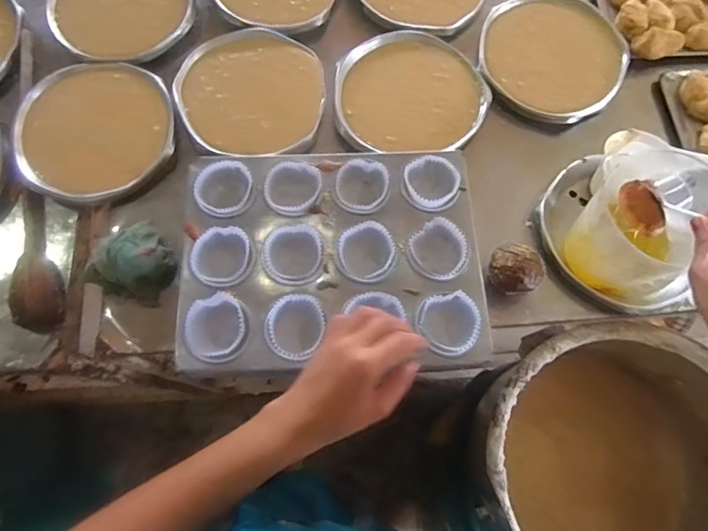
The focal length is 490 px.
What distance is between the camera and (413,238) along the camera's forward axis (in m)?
0.57

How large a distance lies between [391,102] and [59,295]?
48.2 centimetres

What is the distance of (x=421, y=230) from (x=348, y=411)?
0.24 m

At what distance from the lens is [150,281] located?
56.5cm

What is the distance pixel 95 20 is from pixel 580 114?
0.68 metres

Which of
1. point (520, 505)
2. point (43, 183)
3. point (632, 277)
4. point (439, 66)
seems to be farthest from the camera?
point (520, 505)

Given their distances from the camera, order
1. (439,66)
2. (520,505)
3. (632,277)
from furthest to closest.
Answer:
(520,505), (439,66), (632,277)

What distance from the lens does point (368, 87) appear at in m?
0.67

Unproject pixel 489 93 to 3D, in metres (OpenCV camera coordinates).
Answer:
(0.182, -0.232, 0.678)

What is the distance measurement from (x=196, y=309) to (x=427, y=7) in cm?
55.0

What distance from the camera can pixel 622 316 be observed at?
601 mm

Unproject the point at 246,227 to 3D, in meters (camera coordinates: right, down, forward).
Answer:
(-0.127, -0.045, 0.576)

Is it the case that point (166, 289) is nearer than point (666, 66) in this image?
Yes

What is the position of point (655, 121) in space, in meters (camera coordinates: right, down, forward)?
(0.413, -0.198, 0.698)

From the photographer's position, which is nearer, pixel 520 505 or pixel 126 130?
pixel 126 130

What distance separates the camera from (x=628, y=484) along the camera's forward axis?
75.7 centimetres

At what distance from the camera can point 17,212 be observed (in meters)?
0.60

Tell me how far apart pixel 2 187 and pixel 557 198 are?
70.7 cm

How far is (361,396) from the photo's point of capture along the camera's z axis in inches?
16.00

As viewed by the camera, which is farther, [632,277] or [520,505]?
[520,505]

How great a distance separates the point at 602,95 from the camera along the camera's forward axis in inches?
26.79

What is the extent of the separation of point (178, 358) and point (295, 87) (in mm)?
384

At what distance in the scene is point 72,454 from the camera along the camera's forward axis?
118.3 cm
